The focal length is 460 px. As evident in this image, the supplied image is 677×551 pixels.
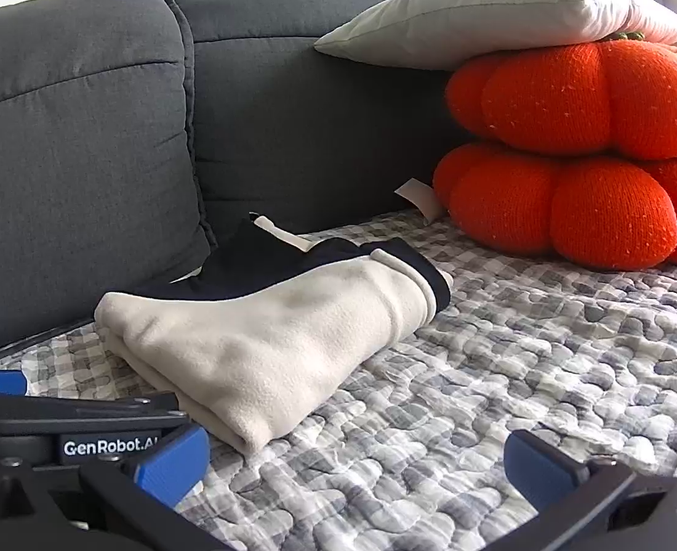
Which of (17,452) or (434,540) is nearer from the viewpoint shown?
(17,452)

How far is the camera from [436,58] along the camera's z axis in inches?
19.73

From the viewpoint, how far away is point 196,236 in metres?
0.512

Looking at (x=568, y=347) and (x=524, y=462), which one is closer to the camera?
(x=524, y=462)

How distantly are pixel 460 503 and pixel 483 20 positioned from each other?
1.368 ft

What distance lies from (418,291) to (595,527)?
0.235 metres

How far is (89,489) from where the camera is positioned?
73 millimetres

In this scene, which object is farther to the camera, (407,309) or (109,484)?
(407,309)

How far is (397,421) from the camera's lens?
0.230 meters

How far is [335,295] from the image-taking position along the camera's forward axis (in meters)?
0.275

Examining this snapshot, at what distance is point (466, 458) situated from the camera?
19.7 centimetres

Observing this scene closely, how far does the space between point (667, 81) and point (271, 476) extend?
43.7 centimetres

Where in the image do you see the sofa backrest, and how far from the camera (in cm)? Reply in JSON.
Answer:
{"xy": [45, 158], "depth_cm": 39.7}

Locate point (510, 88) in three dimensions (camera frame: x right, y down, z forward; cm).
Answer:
(16.4, -18.5, 39.7)

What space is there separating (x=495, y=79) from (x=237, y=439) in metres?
0.404

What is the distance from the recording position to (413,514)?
0.170 meters

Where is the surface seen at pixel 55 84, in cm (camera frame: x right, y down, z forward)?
(-32.0, -22.4, 41.6)

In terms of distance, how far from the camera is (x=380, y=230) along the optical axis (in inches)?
20.78

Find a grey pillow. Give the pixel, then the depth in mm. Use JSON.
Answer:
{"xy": [501, 16], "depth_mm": 364}
